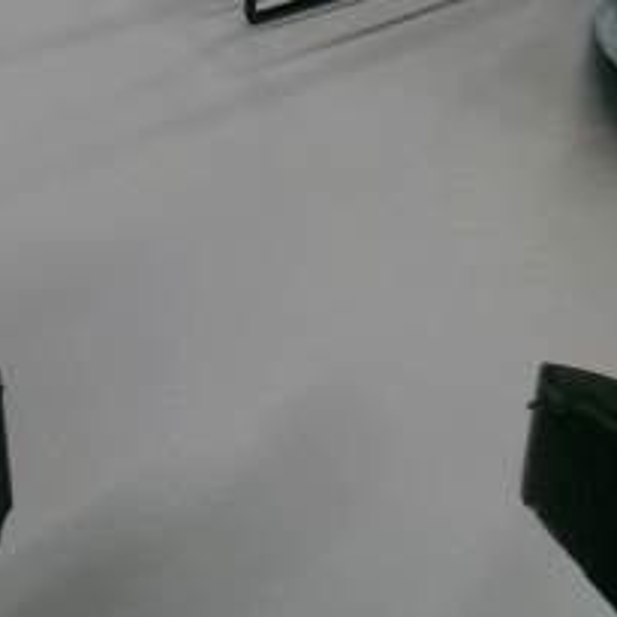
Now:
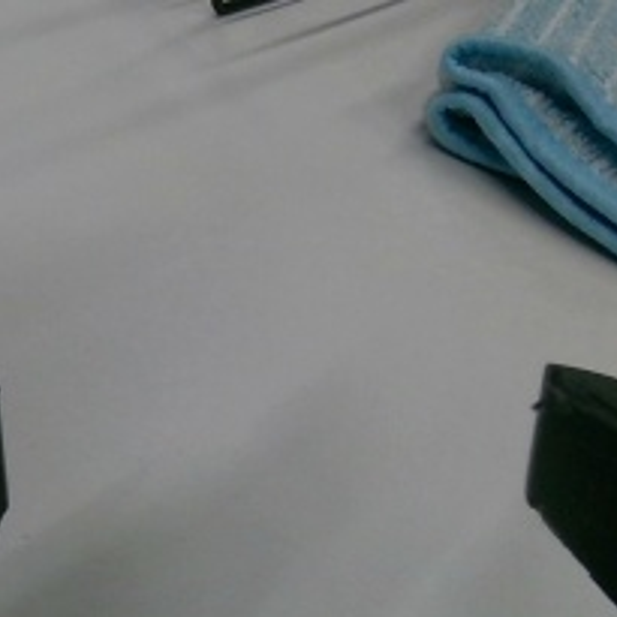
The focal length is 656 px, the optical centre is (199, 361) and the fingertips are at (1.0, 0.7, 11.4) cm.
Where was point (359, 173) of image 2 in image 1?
[393, 176]
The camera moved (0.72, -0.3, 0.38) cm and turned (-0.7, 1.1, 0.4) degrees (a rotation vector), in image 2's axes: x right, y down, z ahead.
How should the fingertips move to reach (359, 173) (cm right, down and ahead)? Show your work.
Match in image 1: (393, 176)
Lens distortion: small
Corrected for the turn = (393, 176) rotated by (0.7, -1.1, -0.4) degrees = (379, 167)
Disparity in x = 379 - 359 = 20 px
Pixels from centre = 379 - 199 = 180 px
Depth = (focal length × move right - pixels from centre × move ahead) / disparity = (656 × 0.72 - 180 × 0.38) / 20 = (472.32 - 68.4) / 20 = 403.92 / 20 = 20.2 cm
Right of the camera = (x - centre x) × depth / focal length = (359 - 199) × 20.2 / 656 = 4.9 cm
Down from the camera = (y - centre y) × depth / focal length = (173 - 361) × 20.2 / 656 = -5.8 cm
Offset = (right, down, depth) - fingertips = (4.9, -5.8, 20.2) - (1.0, 0.7, 11.4) = (3.9, -6.5, 8.8) cm
If I closed now, would that point be between the fingertips? no
